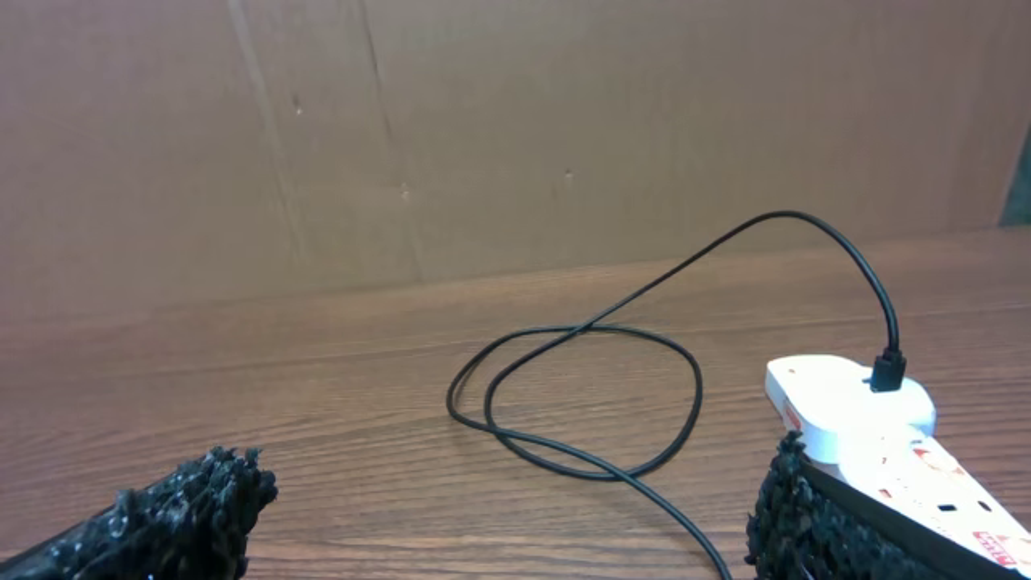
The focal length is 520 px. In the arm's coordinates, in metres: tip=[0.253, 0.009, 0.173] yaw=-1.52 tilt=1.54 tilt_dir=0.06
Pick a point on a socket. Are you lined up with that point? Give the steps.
Socket: at (854, 408)
Where the gripper would land if it went straight down: below the picture
Offset right in the picture: about 0.168 m
Offset up in the picture: about 0.155 m
Picture right, in the arm's axes = (cos(yaw), sin(yaw)) = (cos(-1.52), sin(-1.52)) = (0.051, -0.999)
Picture up, in the arm's axes = (-sin(yaw), cos(yaw)) = (0.999, 0.051)
Move = offset right * picture right + offset up * picture up = 0.168 * (0.051, -0.999) + 0.155 * (0.999, 0.051) = (0.163, -0.160) m
New position = tip + move = (0.253, 0.009) + (0.163, -0.160) = (0.416, -0.151) m
Distance to move = sqrt(0.163^2 + (-0.160)^2) = 0.228 m
Lined up (within 0.02 m)? 0.228 >= 0.02, so no
